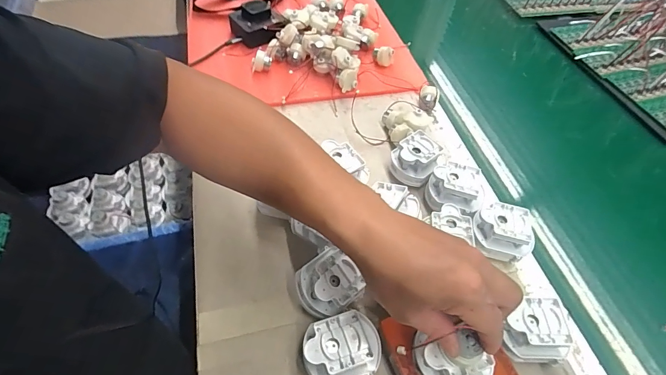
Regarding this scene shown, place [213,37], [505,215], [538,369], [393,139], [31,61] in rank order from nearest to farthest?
[31,61], [538,369], [505,215], [393,139], [213,37]

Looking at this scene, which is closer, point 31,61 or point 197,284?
point 31,61

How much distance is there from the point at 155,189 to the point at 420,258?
0.68 m

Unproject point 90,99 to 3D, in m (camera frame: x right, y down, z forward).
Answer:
(-0.172, -0.062, 0.258)

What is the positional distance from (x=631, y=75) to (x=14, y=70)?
0.88 metres

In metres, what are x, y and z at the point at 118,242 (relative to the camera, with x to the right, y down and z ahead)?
(-0.343, 0.087, 0.585)

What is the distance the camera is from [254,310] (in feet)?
1.23

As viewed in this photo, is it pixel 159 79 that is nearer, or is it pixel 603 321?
pixel 159 79

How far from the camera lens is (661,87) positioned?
0.67 metres

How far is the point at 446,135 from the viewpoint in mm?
555

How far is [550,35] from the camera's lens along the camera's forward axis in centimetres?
76.2

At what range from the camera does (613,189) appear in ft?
2.42

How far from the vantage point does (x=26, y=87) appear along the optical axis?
0.23m

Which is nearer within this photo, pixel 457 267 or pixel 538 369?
pixel 457 267

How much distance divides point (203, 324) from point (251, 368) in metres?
0.07

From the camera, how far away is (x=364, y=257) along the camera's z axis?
26.4cm

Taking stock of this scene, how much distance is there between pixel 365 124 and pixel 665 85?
57.4 cm

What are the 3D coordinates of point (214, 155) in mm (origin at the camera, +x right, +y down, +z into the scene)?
(-96, -26, 296)

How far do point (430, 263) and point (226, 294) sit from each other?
230mm

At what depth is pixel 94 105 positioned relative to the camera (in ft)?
0.85

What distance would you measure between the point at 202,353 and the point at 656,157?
31.46 inches

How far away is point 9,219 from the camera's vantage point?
221 mm

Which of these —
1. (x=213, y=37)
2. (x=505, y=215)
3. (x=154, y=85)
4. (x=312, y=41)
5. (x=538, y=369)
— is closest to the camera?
(x=154, y=85)
